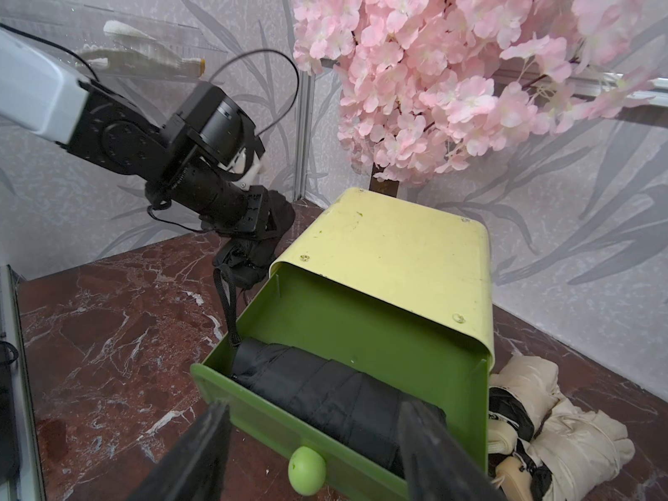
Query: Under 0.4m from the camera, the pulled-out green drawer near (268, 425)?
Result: Yes.
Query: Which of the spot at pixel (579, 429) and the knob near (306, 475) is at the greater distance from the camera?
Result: The spot at pixel (579, 429).
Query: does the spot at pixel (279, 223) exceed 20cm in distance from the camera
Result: Yes.
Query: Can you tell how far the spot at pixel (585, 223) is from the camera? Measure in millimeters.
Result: Around 522mm.
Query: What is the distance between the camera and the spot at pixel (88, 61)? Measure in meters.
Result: Around 0.404m.
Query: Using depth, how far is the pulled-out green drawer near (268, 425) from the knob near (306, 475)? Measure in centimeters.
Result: Around 3.5cm.
